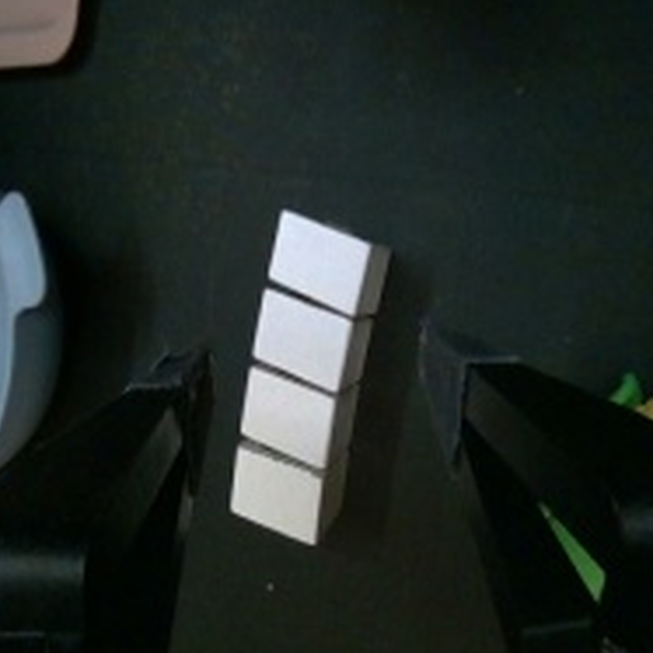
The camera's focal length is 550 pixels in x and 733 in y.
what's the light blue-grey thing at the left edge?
part of a curved, rimmed object, maybe a bowl
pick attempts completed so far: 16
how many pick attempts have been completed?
16 pick attempts have been completed so far.
the depth at the point at [497, 137]?
Approximately 9.1 inches.
I'm wondering how far the spot at [309, 368] is from the point at [43, 40].
Approximately 9.0 inches.
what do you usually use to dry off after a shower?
a towel
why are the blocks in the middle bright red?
they aren't red, the blocks in the middle are white or silvery.
What's the distance to the spot at [309, 368] from the camera position?
Approximately 9.0 inches.
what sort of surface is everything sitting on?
a dark, nearly black surface
